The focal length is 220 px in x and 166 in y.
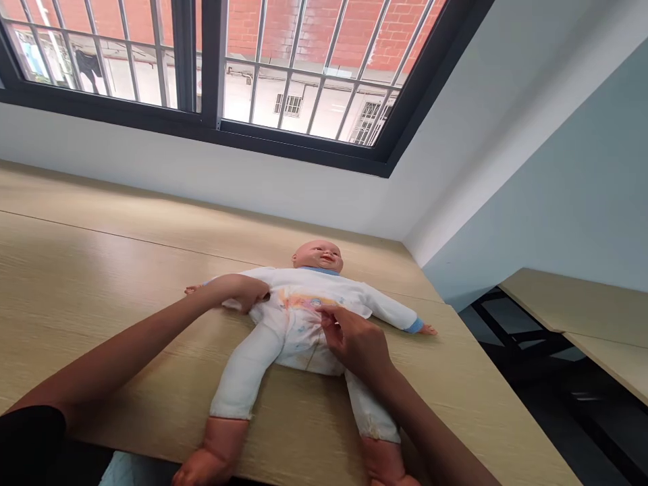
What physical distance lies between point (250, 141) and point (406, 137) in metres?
0.50

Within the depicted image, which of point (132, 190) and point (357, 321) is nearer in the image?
point (357, 321)

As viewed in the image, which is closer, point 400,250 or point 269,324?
point 269,324

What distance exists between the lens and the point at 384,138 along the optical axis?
0.71 m

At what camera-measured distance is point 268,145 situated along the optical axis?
0.73 m

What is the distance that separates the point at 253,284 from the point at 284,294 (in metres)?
0.07

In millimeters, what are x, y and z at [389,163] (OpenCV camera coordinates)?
(205, -340, 749)

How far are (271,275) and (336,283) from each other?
0.436 feet

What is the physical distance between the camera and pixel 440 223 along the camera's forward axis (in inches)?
29.75

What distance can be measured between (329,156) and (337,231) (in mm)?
340

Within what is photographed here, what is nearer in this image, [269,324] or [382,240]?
[269,324]

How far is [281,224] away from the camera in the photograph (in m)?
0.72

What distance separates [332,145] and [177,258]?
644mm

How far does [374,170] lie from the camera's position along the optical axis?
76.6cm

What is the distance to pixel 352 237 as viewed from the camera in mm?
841

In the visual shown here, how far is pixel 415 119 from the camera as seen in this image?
25.85 inches

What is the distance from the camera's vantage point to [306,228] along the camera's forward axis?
29.69 inches

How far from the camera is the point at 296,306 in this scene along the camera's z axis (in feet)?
1.16

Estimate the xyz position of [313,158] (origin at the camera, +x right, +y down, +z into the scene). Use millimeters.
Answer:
(-39, -380, 749)

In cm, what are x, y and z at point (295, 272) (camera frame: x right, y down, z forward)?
(-6.1, 8.1, 45.8)

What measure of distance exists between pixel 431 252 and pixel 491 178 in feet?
0.98
